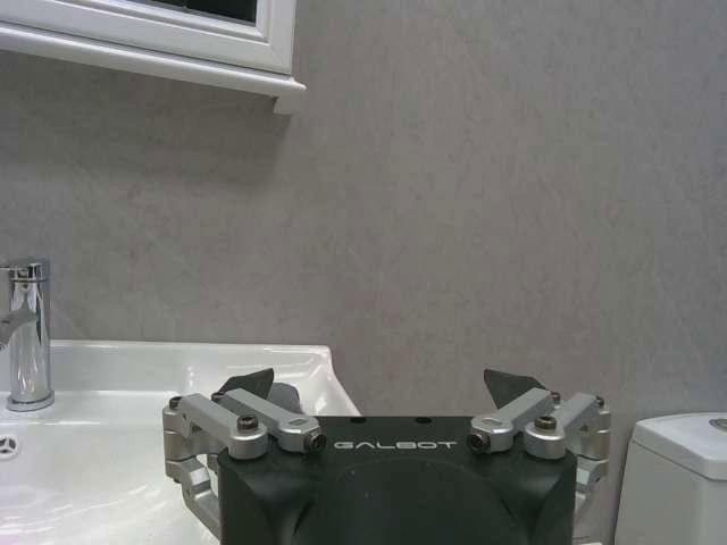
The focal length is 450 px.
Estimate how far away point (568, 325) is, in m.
0.88
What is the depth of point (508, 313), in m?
0.84
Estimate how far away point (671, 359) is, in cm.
96.8
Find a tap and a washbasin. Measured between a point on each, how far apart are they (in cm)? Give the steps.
Tap: at (26, 324), depth ≈ 54.5 cm
Washbasin: at (84, 481), depth ≈ 53.4 cm
Gap across the image ≈ 20.6 cm
Depth gap = 54.5 − 53.4 = 1.1 cm
Distance = √(gap across the image² + depth gap²) = √(20.6² + 1.1²) = 20.6 cm
